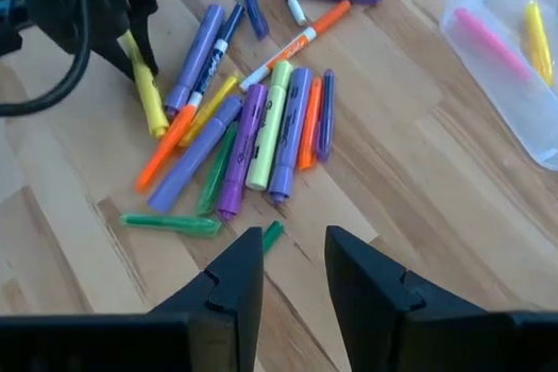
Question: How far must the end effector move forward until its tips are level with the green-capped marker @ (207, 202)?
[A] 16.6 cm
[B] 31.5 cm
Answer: A

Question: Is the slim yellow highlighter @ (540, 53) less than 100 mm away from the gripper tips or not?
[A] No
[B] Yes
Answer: A

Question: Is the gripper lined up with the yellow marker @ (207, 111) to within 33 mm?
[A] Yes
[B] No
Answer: B

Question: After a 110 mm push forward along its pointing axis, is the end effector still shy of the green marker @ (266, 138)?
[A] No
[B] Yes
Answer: B

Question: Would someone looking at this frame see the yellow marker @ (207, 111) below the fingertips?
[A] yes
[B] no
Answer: B

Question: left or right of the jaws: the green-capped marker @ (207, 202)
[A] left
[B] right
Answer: A

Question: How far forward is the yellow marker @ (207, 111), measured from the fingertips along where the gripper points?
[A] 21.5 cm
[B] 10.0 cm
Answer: A

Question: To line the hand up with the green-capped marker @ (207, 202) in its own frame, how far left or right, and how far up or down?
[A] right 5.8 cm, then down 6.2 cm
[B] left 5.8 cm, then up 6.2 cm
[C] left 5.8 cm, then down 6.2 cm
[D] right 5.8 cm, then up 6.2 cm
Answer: C

